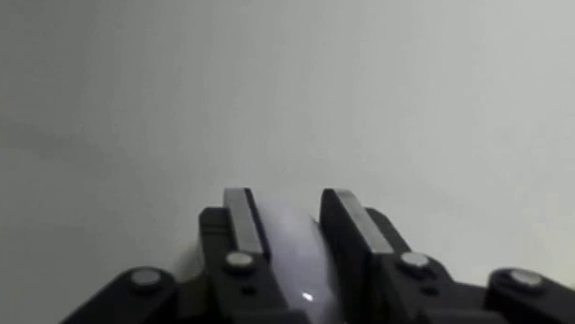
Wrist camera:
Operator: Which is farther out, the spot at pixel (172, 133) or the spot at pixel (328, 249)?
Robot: The spot at pixel (172, 133) sits farther back.
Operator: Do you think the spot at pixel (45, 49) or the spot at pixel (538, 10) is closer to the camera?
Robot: I'd say the spot at pixel (45, 49).
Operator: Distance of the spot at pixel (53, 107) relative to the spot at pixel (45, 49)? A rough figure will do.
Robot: About 2 centimeters apart.
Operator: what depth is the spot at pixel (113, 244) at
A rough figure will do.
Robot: Looks like 22 centimeters.
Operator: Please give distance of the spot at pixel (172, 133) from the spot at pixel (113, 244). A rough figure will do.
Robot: Close to 4 centimeters.
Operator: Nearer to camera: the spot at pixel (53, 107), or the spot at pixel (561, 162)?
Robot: That's the spot at pixel (53, 107).
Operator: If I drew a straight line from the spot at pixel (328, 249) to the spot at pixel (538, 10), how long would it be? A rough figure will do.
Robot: roughly 13 centimeters
